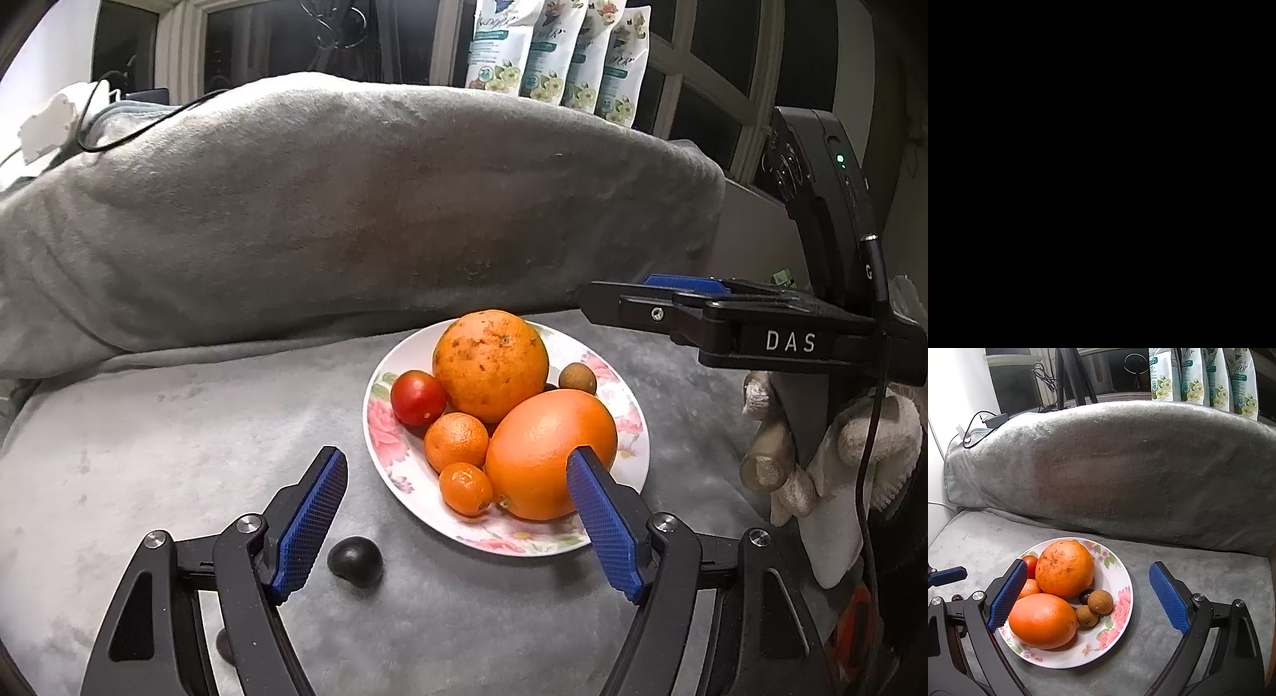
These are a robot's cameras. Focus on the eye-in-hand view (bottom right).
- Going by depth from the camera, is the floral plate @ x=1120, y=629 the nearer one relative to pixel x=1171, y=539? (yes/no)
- yes
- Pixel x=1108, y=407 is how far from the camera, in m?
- Approximately 0.150m.
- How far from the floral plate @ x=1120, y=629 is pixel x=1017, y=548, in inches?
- roughly 9.0in
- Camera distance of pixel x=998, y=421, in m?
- Estimated at 0.300m.
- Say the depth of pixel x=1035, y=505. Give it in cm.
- It's about 27.3cm away.
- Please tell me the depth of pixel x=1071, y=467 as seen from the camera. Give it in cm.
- Approximately 20.0cm.
